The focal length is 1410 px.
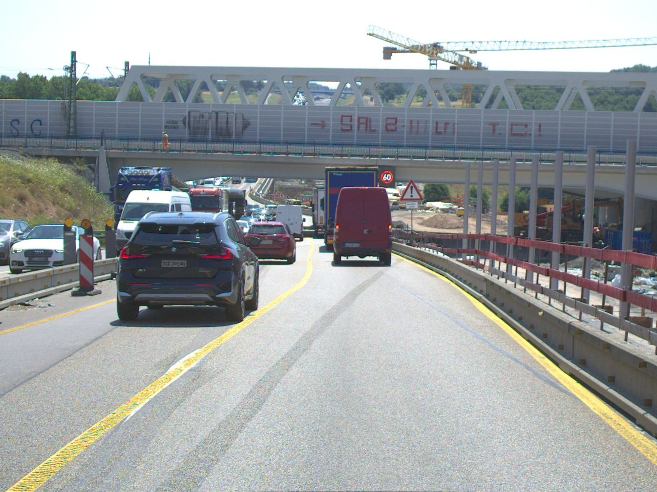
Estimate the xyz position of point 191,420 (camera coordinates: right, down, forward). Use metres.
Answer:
(-1.02, 1.29, 10.51)

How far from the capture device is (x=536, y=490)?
26.1ft

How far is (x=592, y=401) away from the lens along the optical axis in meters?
11.8

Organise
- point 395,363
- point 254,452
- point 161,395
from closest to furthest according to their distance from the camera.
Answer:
point 254,452
point 161,395
point 395,363

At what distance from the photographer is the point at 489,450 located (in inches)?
363

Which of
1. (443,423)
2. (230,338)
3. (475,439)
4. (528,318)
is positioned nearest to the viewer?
(475,439)

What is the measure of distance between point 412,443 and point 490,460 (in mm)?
820

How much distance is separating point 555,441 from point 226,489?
9.25 feet

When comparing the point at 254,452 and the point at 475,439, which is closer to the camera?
the point at 254,452

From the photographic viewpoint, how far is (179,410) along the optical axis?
36.3 feet

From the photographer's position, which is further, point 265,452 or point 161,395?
point 161,395

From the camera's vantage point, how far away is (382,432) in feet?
32.8

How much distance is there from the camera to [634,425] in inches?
411

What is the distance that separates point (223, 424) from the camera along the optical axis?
33.7 feet

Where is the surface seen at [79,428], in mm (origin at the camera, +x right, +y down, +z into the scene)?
(-1767, 1286, 10011)

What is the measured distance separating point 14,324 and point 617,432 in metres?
11.0

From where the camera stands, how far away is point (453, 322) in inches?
820

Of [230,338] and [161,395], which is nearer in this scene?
[161,395]

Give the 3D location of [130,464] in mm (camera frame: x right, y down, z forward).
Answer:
(-1211, 1328, 8628)

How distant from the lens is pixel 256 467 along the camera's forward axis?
28.0 feet

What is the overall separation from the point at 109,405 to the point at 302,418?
5.32 feet

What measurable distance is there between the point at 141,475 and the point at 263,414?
2543 mm

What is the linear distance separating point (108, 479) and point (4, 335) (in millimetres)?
10078
